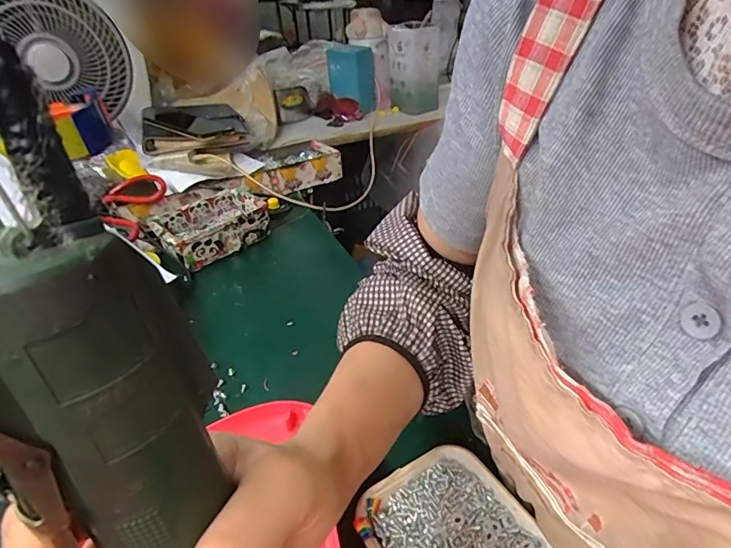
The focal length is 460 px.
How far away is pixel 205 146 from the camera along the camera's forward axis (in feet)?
2.67

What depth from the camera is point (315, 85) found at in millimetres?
1051

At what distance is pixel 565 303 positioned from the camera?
0.19 m

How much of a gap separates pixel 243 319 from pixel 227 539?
0.43 m

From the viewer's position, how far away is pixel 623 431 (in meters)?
0.15

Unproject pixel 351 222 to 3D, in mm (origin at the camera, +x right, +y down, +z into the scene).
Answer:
(-41, -153, 1364)

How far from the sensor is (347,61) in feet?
3.25

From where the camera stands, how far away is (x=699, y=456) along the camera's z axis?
154 mm

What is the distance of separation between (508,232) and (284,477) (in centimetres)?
13.7

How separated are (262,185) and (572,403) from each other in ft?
2.30

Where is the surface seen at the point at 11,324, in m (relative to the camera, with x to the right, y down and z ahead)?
(-0.076, 0.011, 0.098)

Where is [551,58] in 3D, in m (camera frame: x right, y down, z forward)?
(0.081, -0.094, 0.199)

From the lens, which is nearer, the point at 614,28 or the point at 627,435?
the point at 627,435

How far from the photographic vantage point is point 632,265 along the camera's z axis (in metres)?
0.17

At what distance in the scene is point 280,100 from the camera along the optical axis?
101.5 cm

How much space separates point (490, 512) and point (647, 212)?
0.830 ft

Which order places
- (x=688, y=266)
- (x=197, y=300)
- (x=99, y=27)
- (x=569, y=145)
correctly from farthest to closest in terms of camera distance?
(x=99, y=27) → (x=197, y=300) → (x=569, y=145) → (x=688, y=266)

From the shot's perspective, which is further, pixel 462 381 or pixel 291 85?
pixel 291 85

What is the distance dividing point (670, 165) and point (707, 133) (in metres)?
0.02

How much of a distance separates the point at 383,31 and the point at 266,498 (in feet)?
3.77

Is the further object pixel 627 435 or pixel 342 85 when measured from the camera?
pixel 342 85

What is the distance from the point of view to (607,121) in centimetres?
18.4

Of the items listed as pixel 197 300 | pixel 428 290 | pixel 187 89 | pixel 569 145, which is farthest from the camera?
pixel 187 89
